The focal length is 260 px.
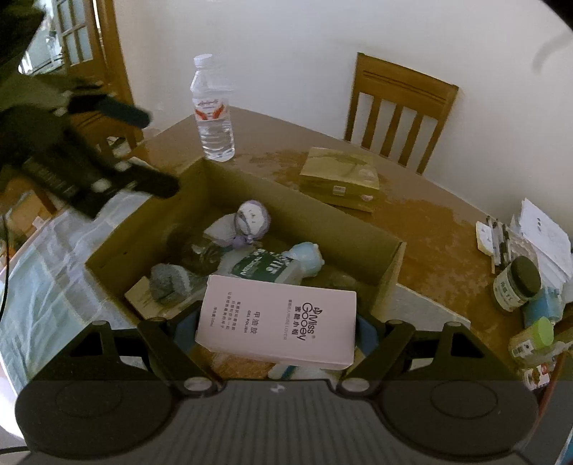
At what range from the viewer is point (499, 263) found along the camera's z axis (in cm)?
35.5

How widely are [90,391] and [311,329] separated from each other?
88mm

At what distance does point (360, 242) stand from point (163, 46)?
5.018 ft

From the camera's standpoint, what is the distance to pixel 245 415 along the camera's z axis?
46mm

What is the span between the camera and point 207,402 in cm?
4.8

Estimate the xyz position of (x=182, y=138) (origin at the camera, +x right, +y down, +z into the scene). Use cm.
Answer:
(-22.8, -24.6, 54.6)

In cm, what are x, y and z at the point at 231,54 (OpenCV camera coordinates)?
(-22.3, -87.0, 96.0)

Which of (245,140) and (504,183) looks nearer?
(245,140)

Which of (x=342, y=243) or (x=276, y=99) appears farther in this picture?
(x=276, y=99)

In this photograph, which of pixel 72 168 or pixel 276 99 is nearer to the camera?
pixel 72 168

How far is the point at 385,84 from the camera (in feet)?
2.419

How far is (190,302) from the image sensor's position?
0.279m

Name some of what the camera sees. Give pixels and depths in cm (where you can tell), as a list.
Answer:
- blue-capped doll (304,259): 31.6 cm
- pink gel polish carton (277,322): 11.1 cm
- water bottle (212,114)
- tan tissue box (340,178): 39.1 cm
- open cardboard box (322,222): 30.2 cm
- purple-capped snowman doll (252,218): 31.7 cm

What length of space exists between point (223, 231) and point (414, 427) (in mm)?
325

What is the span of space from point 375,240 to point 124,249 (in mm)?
290

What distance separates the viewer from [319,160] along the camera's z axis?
0.407 m

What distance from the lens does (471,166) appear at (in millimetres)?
789

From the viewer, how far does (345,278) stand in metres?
0.300
